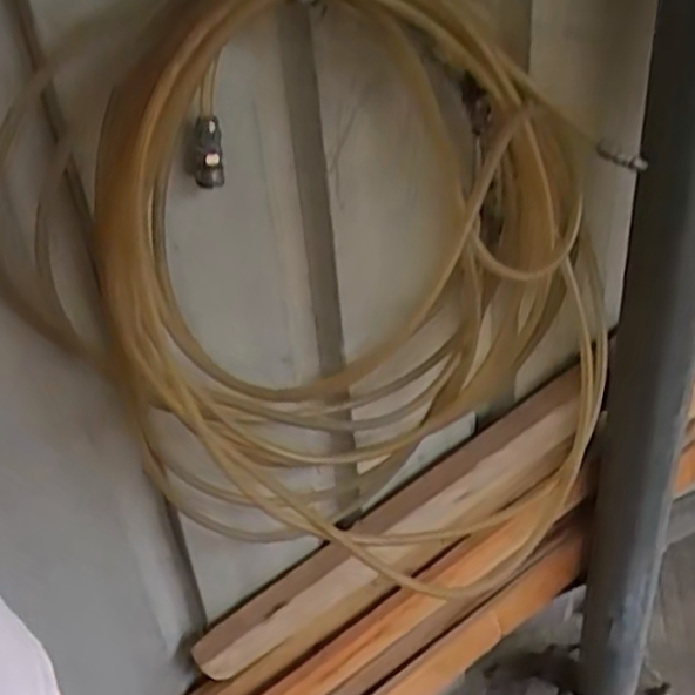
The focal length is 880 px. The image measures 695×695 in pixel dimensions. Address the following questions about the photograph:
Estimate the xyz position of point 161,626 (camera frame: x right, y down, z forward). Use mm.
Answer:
(-212, 318, 984)

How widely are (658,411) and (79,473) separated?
2.101ft

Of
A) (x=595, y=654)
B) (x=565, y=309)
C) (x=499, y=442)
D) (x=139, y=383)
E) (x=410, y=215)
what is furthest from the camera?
(x=595, y=654)

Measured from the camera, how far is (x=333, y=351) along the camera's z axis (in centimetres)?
91.1

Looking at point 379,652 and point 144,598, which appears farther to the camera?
point 379,652

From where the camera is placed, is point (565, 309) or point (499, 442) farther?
point (499, 442)

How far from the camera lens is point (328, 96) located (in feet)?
2.489

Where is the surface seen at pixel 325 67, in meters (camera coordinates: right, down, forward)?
(-0.018, -0.232, 0.737)

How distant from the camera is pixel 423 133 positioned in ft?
2.432

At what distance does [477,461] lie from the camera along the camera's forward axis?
3.336 ft

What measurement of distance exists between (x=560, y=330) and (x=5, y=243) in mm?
572

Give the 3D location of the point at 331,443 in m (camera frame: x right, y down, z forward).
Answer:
(-0.017, 0.105, 0.956)

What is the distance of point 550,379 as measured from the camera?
39.95 inches

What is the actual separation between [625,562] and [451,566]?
249 mm

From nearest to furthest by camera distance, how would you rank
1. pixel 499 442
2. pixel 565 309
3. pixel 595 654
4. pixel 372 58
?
1. pixel 372 58
2. pixel 565 309
3. pixel 499 442
4. pixel 595 654

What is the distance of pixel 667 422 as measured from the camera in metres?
1.008

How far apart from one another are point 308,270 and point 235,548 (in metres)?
0.320

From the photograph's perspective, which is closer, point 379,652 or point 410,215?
point 410,215

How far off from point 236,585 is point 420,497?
0.779ft

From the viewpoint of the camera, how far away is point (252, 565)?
0.981 metres

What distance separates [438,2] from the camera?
0.689m

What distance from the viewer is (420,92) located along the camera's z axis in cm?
71.7

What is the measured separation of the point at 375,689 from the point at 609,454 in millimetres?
420
